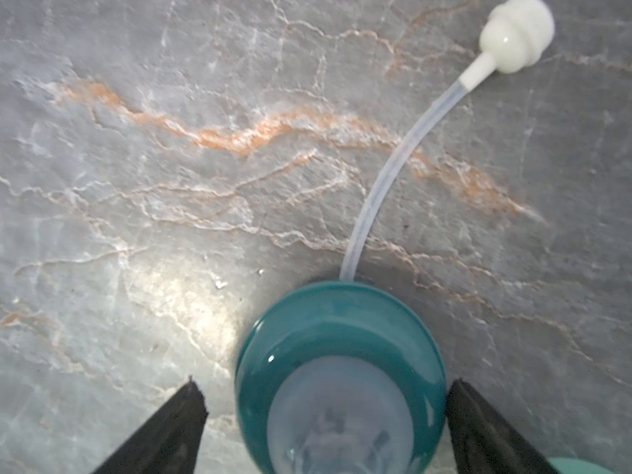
Query: The point at (x=116, y=174) further away than the point at (x=405, y=366)?
Result: Yes
Query: Please compute the straight-line distance between the point at (x=405, y=366) and the point at (x=211, y=22). Answer in mm. Reply in plain English.
Result: Just about 123 millimetres.
Query: Please determine how far apart the point at (x=543, y=112) and the point at (x=507, y=64) are. Answer in mm. Reply in plain English.
Result: It's about 20 millimetres.
Query: How far away from the viewer does the point at (x=211, y=22) sit? Answer in mm. Reply in plain English.
Result: Roughly 107 millimetres.
Query: What distance is the point at (x=507, y=64) from the camera at? Answer in mm. Reply in plain English.
Result: Maybe 93 millimetres.
